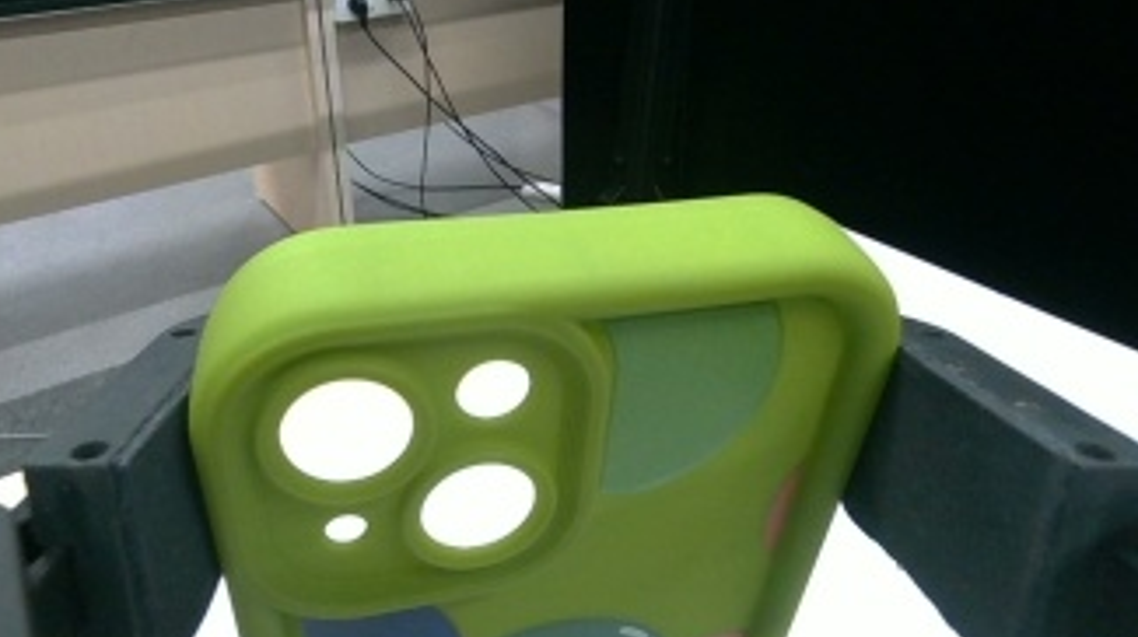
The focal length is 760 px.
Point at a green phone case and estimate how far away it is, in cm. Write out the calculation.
Location: (530, 411)
Opposite edges: (197, 456), (852, 456)
Apparent span = 852 - 197 = 655 px
Actual span ≈ 7.5 cm
Distance from the camera = focal length * actual span / apparent span = 760 * 7.5 / 655 = 8.7 cm
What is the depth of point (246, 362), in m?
0.07
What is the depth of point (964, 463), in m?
0.08
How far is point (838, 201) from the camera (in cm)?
126.8
